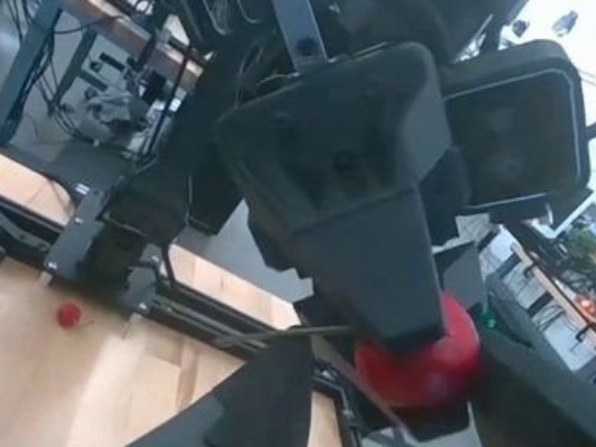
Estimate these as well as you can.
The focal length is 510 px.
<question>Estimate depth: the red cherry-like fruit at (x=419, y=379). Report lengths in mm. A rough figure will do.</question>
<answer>~98 mm.</answer>
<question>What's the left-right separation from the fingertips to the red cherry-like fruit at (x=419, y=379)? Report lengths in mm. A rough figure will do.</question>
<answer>6 mm right.</answer>
